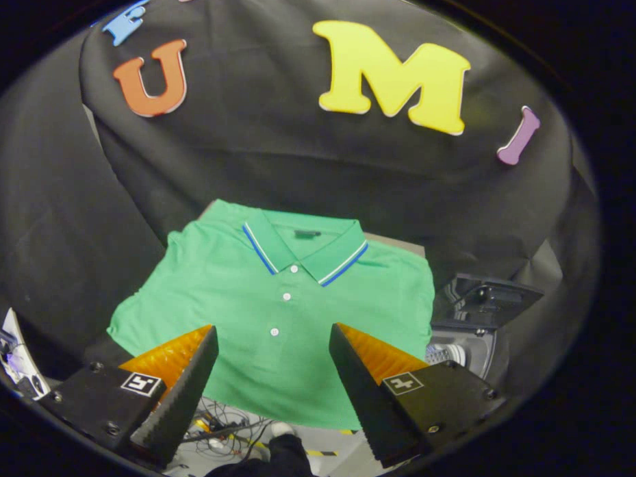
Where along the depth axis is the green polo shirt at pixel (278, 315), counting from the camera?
21.6 cm
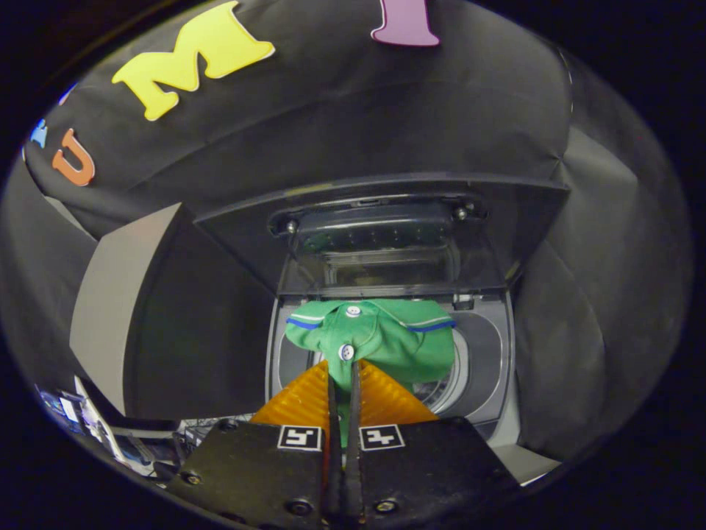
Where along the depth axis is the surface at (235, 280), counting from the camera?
37.6 cm
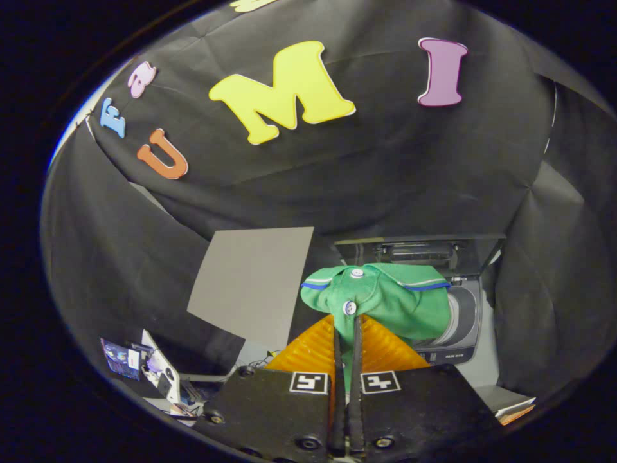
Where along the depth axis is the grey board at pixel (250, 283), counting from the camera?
45.1 cm
